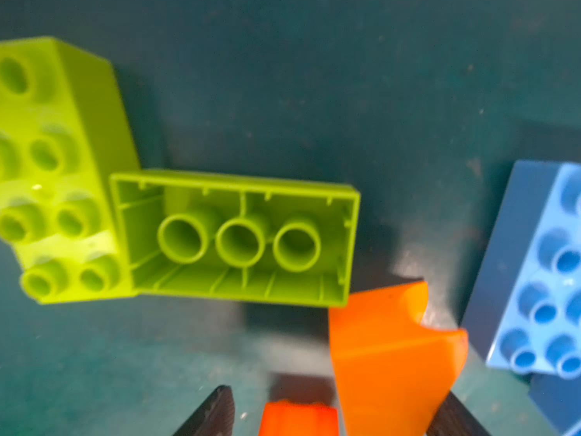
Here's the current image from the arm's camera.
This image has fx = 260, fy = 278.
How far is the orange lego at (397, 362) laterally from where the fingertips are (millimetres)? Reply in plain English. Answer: 21 millimeters right, more or less.
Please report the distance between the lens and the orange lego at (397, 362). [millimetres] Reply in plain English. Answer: It's about 75 millimeters away.
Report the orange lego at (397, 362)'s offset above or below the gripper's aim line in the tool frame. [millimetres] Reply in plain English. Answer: That's 25 millimeters up, gripper frame.
